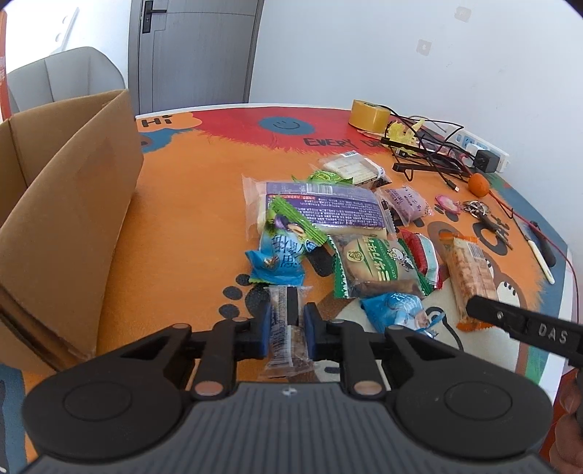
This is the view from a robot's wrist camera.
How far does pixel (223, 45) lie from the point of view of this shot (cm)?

142.2 cm

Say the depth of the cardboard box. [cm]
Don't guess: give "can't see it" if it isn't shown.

9.6 cm

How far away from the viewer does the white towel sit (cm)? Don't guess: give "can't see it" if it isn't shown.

can't see it

